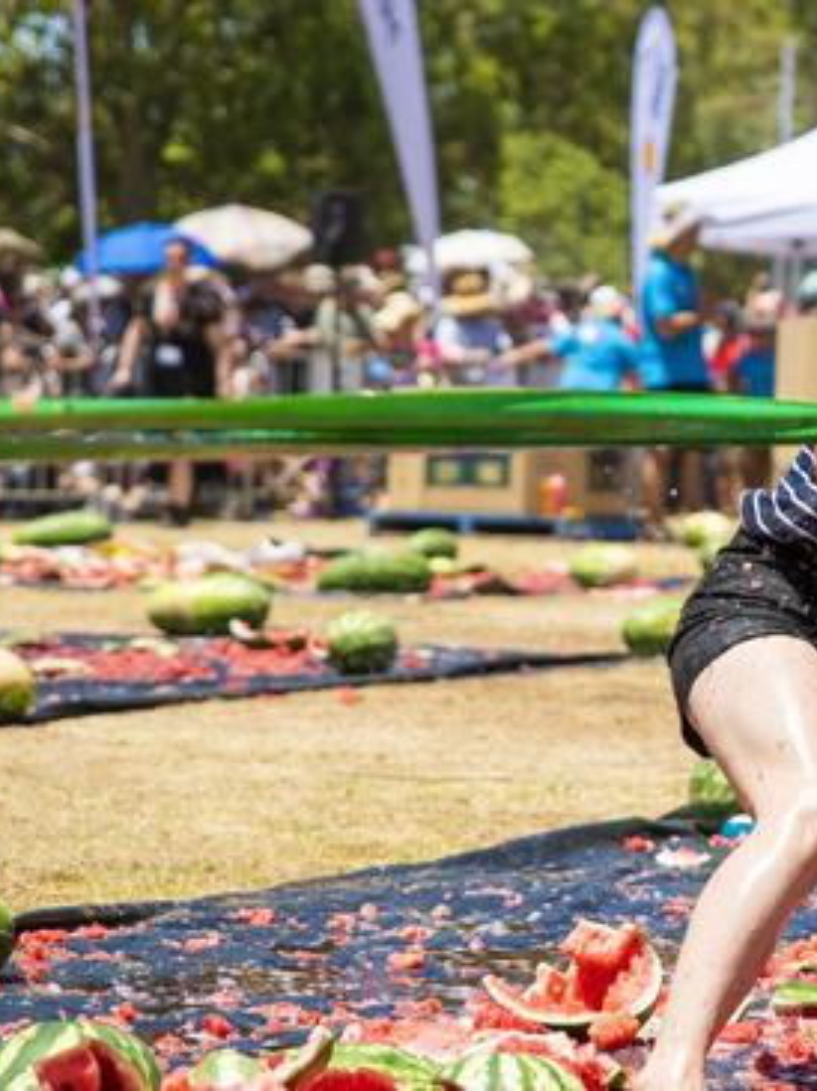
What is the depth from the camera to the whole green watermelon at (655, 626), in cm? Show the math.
Opposite edges: (620, 626), (676, 626)
Physical span across the line of sight ~ 26.8 cm
Span in pixels = 676 - 620 = 56 px
Focal length ~ 2950 px
Depth = focal length * physical span / span in pixels = 2950 * 26.8 / 56 = 1411.8 cm
